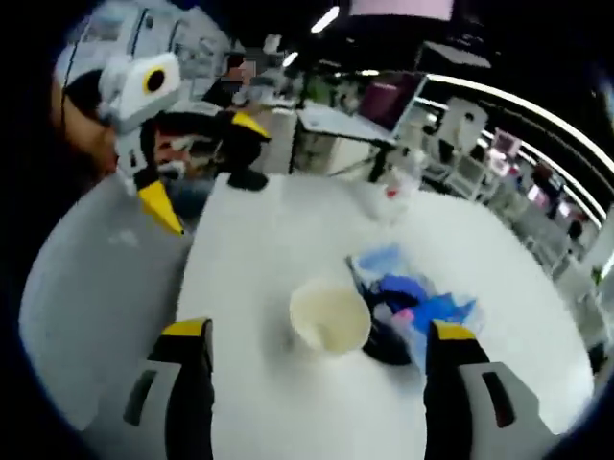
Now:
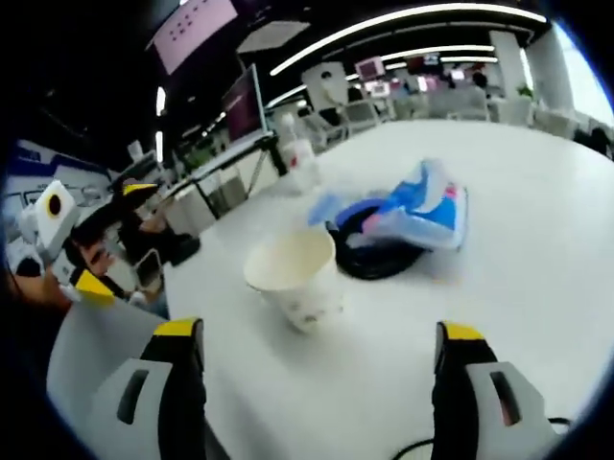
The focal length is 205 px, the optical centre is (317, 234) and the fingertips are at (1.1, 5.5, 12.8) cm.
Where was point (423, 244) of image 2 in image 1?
[414, 362]
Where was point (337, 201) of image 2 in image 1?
[395, 260]
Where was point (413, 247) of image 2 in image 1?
[407, 357]
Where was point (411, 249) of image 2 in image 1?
[405, 356]
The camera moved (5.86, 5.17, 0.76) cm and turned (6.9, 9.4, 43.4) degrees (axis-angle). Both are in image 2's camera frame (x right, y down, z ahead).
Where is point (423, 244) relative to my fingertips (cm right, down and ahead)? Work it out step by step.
In image 1: (414, 362)
Lens distortion: too large to triangulate
Depth by eye ~ 16.3 cm
Right of the camera ~ 9.4 cm
Down from the camera ~ 0.9 cm
Offset = (right, down, depth) - fingertips = (9.4, 0.9, 16.3) - (1.1, 5.5, 12.8) = (8.3, -4.6, 3.5) cm
Between the fingers? no
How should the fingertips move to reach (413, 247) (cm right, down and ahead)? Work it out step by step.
In image 1: (407, 357)
Lens distortion: too large to triangulate
Depth by eye ~ 19.2 cm
Right of the camera ~ 9.8 cm
Down from the camera ~ 1.4 cm
Offset = (right, down, depth) - fingertips = (9.8, 1.4, 19.2) - (1.1, 5.5, 12.8) = (8.7, -4.1, 6.4) cm
Between the fingers? no
